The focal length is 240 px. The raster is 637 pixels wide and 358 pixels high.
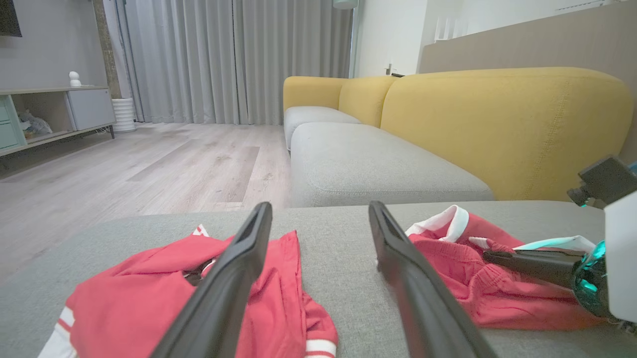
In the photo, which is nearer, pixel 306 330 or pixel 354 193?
pixel 306 330

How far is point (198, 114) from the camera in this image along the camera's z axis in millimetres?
3305

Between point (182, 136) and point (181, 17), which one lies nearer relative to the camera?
point (182, 136)

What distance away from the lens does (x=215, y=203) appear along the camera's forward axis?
1213 mm

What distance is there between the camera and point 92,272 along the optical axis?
265 millimetres

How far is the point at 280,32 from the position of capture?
10.187 feet

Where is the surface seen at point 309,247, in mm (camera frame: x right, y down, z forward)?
(-12, 74, 315)

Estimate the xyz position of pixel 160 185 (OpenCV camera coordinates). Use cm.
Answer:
(-90.8, -2.9, 138.4)

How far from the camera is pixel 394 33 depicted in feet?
6.751

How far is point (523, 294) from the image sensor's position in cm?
21.5

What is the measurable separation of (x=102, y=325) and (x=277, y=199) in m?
1.126

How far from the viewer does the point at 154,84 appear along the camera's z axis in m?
3.085

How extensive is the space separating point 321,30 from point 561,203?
3441 millimetres

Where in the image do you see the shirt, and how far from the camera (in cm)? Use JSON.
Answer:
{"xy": [150, 304], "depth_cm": 18.4}

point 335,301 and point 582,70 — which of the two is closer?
point 335,301

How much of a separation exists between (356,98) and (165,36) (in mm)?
2610

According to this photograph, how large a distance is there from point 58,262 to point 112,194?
1235 mm

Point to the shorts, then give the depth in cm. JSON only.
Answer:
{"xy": [458, 278], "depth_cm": 24.5}

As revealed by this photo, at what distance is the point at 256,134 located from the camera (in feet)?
9.174

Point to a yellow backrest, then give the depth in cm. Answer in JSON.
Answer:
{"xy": [497, 125], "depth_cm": 75.6}
